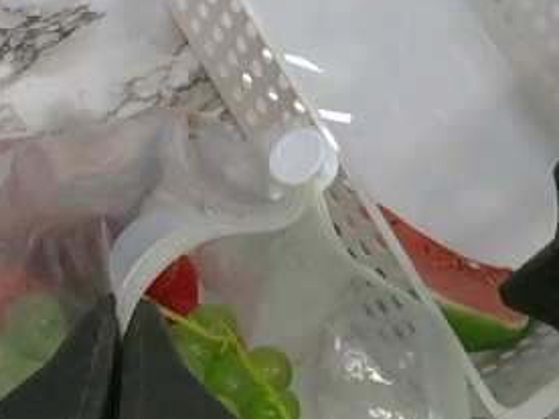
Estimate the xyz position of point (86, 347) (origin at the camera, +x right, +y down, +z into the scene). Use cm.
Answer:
(-2.8, 2.0, 11.1)

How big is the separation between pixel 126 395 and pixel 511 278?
296mm

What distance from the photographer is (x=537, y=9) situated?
1.650 ft

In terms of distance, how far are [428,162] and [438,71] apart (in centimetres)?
6.3

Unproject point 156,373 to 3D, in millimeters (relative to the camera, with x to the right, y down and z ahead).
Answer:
(-16, 21, 102)

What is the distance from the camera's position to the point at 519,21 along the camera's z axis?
51.5cm

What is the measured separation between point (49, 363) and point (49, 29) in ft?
1.159

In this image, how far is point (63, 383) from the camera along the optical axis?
0.097 meters

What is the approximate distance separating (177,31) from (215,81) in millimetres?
40

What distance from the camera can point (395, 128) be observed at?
0.489 m

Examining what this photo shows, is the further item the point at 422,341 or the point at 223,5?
the point at 223,5

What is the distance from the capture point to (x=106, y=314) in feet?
0.426

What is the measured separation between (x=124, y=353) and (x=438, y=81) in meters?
0.426

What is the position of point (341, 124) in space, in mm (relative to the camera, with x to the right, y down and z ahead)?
(35, -50, 474)

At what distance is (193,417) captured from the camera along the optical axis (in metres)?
0.087

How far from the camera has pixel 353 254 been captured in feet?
1.322

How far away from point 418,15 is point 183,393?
458 millimetres

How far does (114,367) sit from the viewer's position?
10.7 cm

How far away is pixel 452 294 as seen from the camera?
426 millimetres
